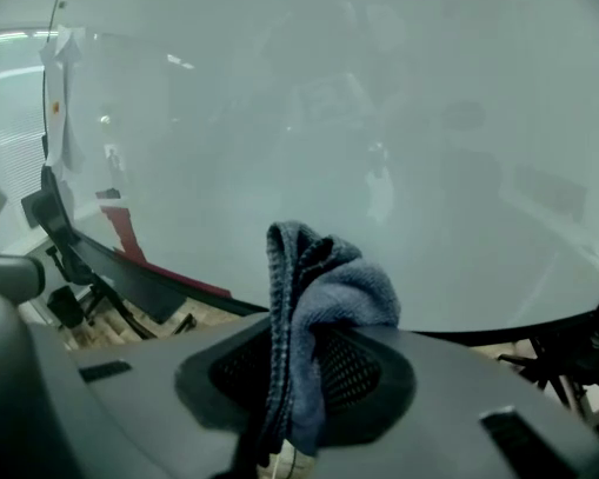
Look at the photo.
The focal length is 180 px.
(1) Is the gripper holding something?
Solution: Yes, the gripper is holding something.
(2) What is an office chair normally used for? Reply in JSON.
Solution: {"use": "sitting on"}
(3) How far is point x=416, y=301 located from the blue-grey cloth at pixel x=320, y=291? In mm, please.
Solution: Approx. 245 mm
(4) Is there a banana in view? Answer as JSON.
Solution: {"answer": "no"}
